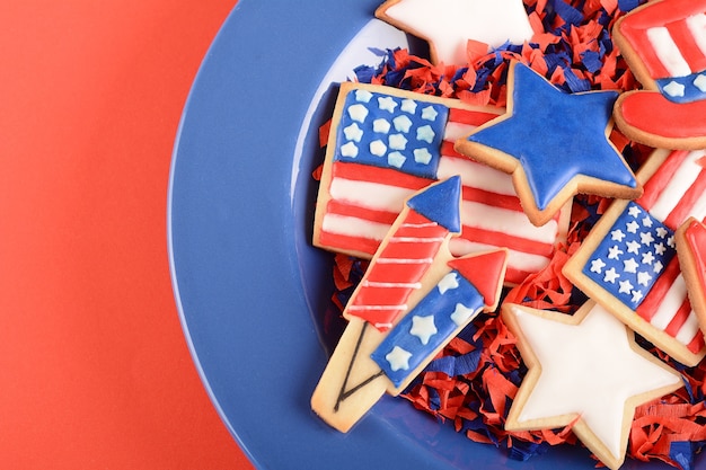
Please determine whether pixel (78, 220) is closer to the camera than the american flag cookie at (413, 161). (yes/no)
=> no
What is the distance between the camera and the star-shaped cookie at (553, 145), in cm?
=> 41.8 cm
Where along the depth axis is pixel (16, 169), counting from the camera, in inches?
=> 20.9 in
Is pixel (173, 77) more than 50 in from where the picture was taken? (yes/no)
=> no
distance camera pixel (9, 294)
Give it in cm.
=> 52.3 cm
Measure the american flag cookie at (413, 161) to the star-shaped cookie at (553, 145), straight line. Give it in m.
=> 0.053 m
